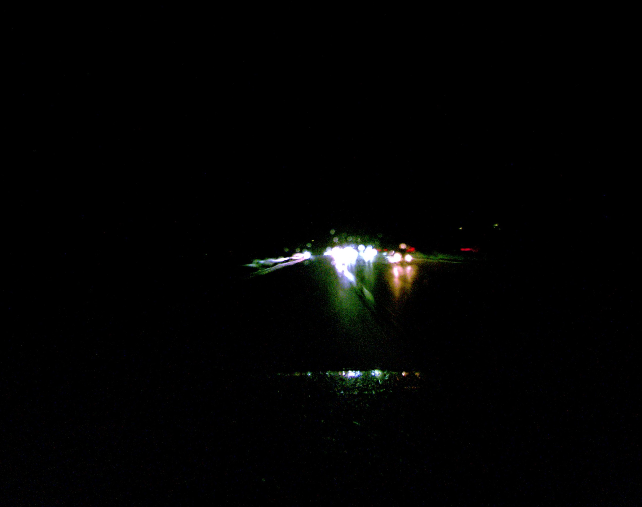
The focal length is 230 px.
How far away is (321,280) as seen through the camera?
1266 cm

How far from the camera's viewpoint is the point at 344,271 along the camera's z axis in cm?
1786

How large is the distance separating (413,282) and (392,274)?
4.27 m

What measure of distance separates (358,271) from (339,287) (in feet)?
23.8

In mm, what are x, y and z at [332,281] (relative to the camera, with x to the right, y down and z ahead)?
(545, 1369, 12320)

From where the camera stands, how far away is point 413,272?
15.6m

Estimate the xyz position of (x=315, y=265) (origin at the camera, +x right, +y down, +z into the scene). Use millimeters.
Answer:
(-765, 1106, 26571)

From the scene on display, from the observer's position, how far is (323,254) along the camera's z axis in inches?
3105

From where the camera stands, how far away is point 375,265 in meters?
24.1

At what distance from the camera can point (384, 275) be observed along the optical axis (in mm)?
14297

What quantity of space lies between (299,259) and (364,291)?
68.0 ft

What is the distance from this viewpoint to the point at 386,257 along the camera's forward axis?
84.7 ft

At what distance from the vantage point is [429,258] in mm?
31048

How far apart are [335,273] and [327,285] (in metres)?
5.51

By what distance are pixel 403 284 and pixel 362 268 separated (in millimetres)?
9760

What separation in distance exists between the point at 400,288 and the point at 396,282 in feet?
5.42

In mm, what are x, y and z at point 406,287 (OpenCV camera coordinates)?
(3740, 1373, 9998)

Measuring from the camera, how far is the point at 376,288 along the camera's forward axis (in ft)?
31.6
